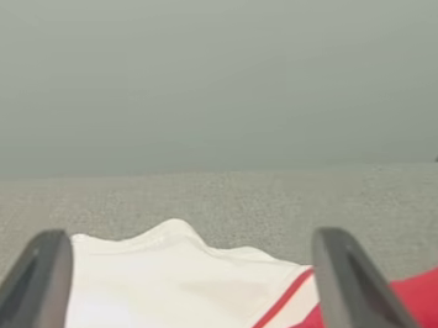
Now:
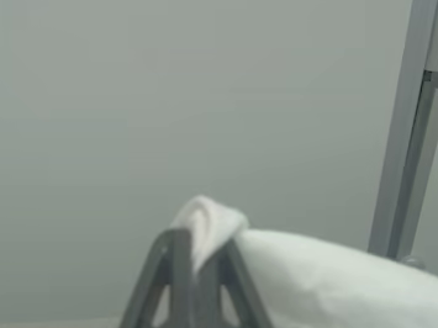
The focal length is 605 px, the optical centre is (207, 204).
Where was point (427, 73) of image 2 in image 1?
out of view
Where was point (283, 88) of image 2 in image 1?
out of view
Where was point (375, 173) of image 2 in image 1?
out of view
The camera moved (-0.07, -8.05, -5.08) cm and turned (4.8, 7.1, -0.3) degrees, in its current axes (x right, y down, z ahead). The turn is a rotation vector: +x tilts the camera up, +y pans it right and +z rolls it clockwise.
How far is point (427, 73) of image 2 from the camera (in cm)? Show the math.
Same point in image 1: out of view, so can't triangulate
Estimated depth: about 70.4 cm
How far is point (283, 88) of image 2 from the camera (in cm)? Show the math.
Same point in image 1: out of view, so can't triangulate
Estimated depth: about 67.7 cm
